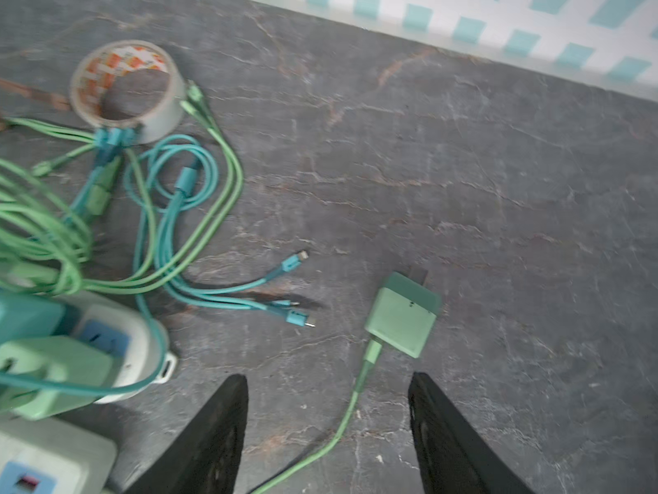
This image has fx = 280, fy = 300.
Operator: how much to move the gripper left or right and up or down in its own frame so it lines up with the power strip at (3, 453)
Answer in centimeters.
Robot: 19.9 cm to the left, 9.6 cm down.
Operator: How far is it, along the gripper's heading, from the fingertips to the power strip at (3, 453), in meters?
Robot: 0.032 m.
